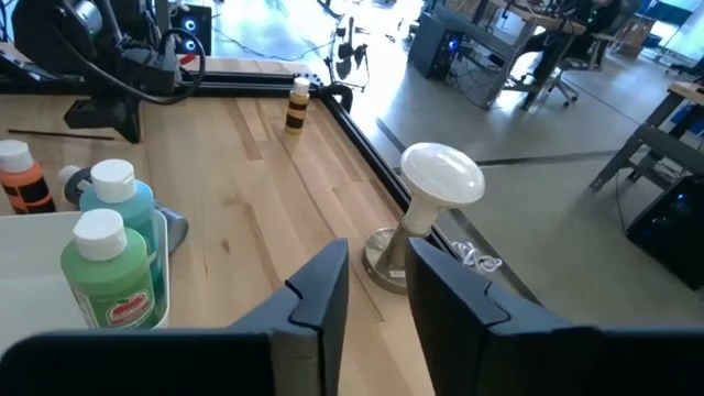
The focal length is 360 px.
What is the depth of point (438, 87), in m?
3.465
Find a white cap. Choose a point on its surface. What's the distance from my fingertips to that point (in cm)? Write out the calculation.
Where the fingertips would meet: at (385, 256), depth ≈ 10.9 cm
White cap: at (99, 230), depth ≈ 22.2 cm
Forward = object depth - fingertip depth = 22.2 - 10.9 = 11.3 cm
Right of the fingertips ≈ -16.7 cm
Down from the fingertips ≈ 0.4 cm
Straight-line distance = √(forward² + right² + down²) = √(11.3² + (-16.7)² + 0.4²) = 20.2 cm
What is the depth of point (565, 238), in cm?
211.4
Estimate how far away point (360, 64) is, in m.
2.781
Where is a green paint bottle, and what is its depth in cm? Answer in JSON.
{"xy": [103, 256], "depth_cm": 22.7}
